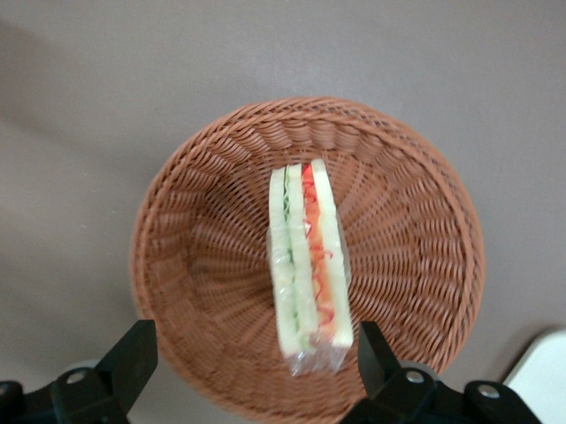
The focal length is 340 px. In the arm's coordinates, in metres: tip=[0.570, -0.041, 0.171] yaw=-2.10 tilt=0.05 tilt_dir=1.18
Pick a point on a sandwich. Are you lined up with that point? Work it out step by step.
Sandwich: pixel (309, 266)
Where the gripper would land: (272, 274)
Gap right in the picture ≈ 0.026 m
Gap up in the picture ≈ 0.006 m
Picture right, in the arm's axes = (cos(yaw), sin(yaw)) = (cos(-2.10), sin(-2.10)) = (-0.505, -0.863)
Picture up, in the arm's axes = (-sin(yaw), cos(yaw)) = (0.863, -0.505)
Move = gap right * picture right + gap up * picture up = 0.026 * (-0.505, -0.863) + 0.006 * (0.863, -0.505) = (-0.008, -0.025) m
Goal = tip + move = (0.570, -0.041) + (-0.008, -0.025) = (0.562, -0.066) m
Distance to move = sqrt((-0.008)^2 + (-0.025)^2) = 0.026 m
Lined up (within 0.02 m)? 0.026 >= 0.02, so no
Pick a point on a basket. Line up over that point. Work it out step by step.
Basket: pixel (178, 185)
Where the gripper would land: (272, 274)
Gap right in the picture ≈ -0.081 m
Gap up in the picture ≈ 0.057 m
Picture right, in the arm's axes = (cos(yaw), sin(yaw)) = (cos(-2.10), sin(-2.10)) = (-0.505, -0.863)
Picture up, in the arm's axes = (-sin(yaw), cos(yaw)) = (0.863, -0.505)
Move = gap right * picture right + gap up * picture up = -0.081 * (-0.505, -0.863) + 0.057 * (0.863, -0.505) = (0.090, 0.041) m
Goal = tip + move = (0.570, -0.041) + (0.090, 0.041) = (0.660, 0.000) m
Distance to move = sqrt(0.090^2 + 0.041^2) = 0.099 m
Already lined up (within 0.02 m)? 0.099 >= 0.02, so no
